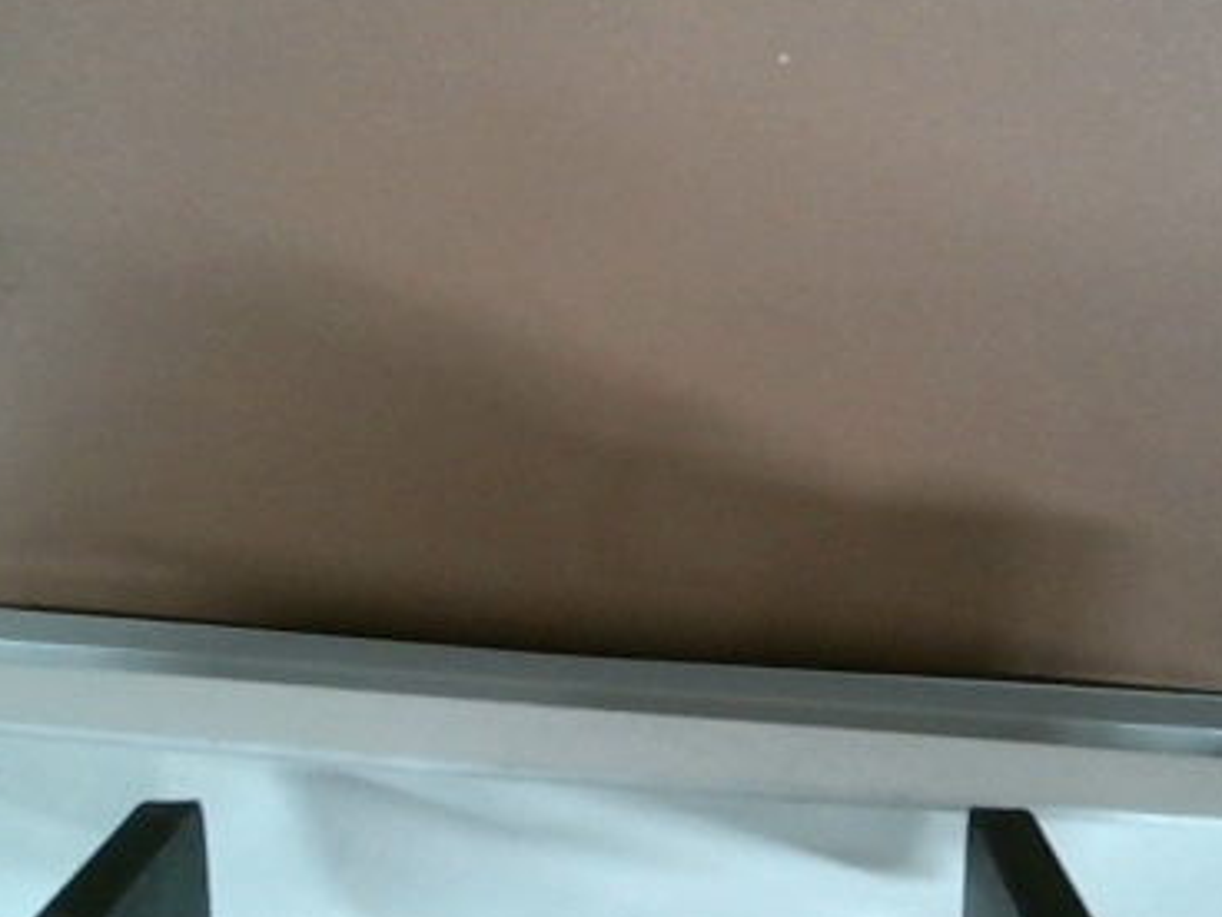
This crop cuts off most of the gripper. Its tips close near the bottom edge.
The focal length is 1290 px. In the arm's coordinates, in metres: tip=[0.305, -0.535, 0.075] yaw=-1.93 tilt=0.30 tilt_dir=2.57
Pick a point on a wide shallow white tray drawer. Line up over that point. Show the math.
Wide shallow white tray drawer: at (596, 828)
Going straight down, the gripper lands at: (601, 791)
Offset right in the image ~ -0.001 m
Offset up in the image ~ -0.007 m
Image right, in the arm's axes = (cos(yaw), sin(yaw)) = (cos(-1.93), sin(-1.93)) = (-0.352, -0.936)
Image up, in the arm's axes = (-sin(yaw), cos(yaw)) = (0.936, -0.352)
Move = offset right * image right + offset up * image up = -0.001 * (-0.352, -0.936) + (-0.007) * (0.936, -0.352) = (-0.006, 0.003) m
New position = tip + move = (0.305, -0.535) + (-0.006, 0.003) = (0.299, -0.532) m
Distance to move = sqrt((-0.006)**2 + 0.003**2) = 0.007 m
Already lined up (within 0.02 m)? 0.007 < 0.02, so yes
